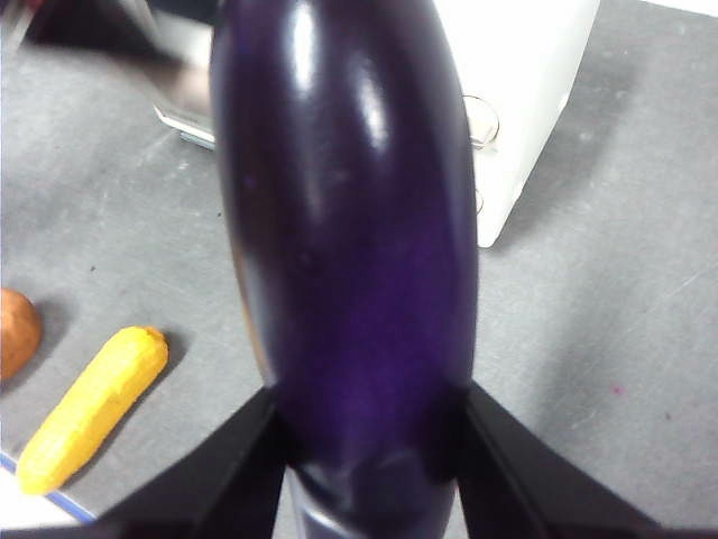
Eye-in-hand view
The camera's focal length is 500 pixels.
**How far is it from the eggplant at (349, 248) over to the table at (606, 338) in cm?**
38.4

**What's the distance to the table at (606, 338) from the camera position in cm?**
40.2

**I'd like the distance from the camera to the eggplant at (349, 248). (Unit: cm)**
7.4

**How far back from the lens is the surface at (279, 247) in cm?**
7.6

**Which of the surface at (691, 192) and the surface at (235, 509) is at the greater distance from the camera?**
surface at (691, 192)

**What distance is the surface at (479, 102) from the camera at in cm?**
30.8

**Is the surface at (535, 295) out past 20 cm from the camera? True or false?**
true

